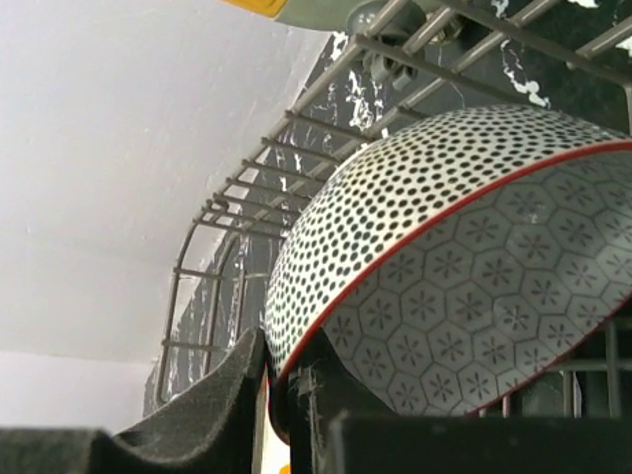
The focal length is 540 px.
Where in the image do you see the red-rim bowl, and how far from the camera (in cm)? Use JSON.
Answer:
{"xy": [491, 249], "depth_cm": 17.2}

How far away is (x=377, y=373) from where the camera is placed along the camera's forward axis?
0.177 meters

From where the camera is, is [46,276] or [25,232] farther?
[46,276]

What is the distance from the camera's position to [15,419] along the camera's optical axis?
0.947m

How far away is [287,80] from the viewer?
52.0 cm

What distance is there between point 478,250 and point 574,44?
0.342 feet

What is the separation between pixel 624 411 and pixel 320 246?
4.67 inches

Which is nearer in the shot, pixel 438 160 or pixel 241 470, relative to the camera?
pixel 241 470

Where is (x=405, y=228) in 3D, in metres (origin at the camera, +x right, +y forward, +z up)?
(0.017, 0.104, 0.001)

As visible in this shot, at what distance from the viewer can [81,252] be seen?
29.35 inches

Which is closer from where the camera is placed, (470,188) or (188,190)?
(470,188)

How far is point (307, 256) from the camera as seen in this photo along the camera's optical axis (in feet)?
0.398

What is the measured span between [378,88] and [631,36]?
0.195m

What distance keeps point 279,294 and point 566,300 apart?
0.318 ft

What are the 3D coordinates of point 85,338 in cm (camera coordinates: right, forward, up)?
(-42.3, 97.6, -18.7)

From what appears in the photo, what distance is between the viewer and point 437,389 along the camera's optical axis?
0.180 m

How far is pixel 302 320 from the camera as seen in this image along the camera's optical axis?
0.369ft

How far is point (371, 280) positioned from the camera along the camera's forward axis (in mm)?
173
